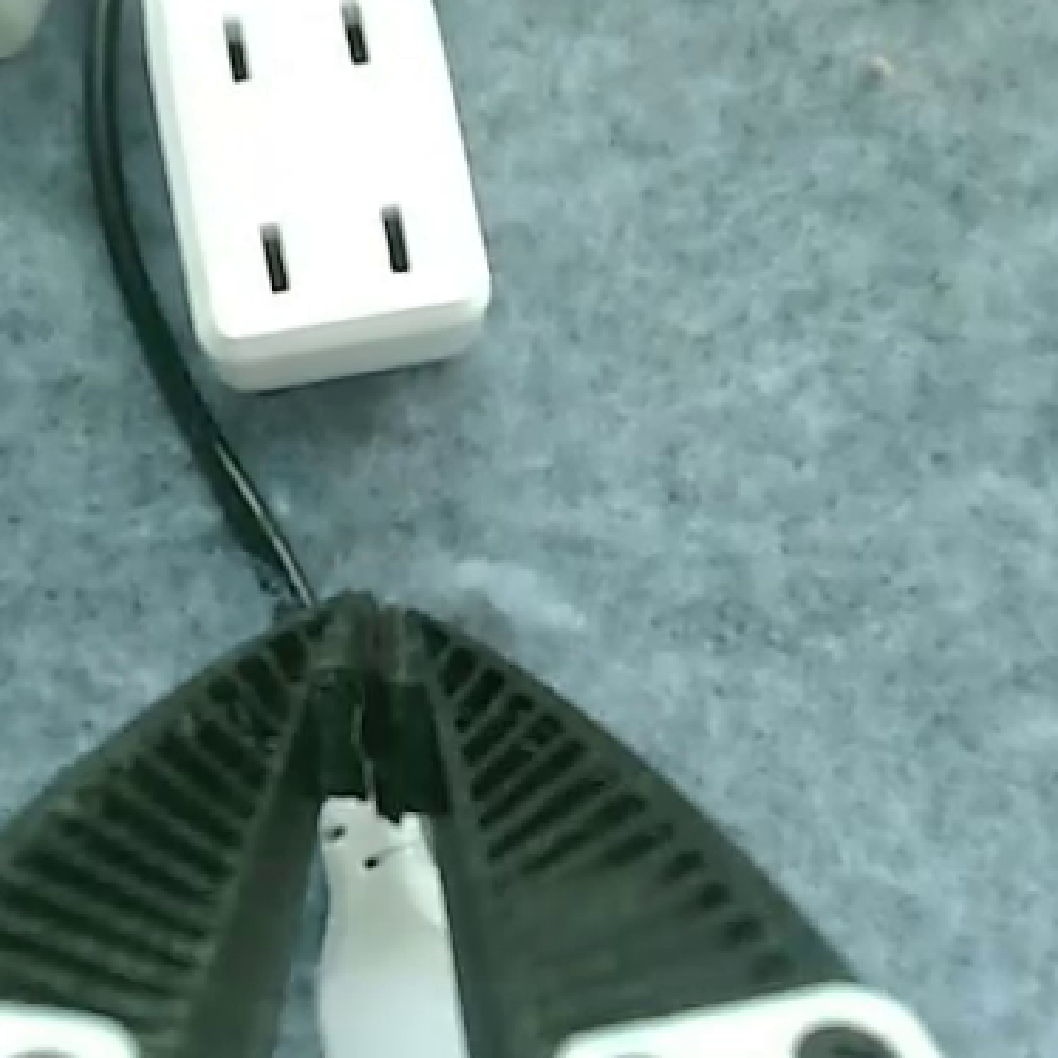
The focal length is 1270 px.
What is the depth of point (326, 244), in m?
0.12
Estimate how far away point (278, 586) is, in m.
0.14
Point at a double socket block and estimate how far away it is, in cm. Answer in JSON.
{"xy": [312, 125], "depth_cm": 12.7}
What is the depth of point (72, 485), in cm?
13.9
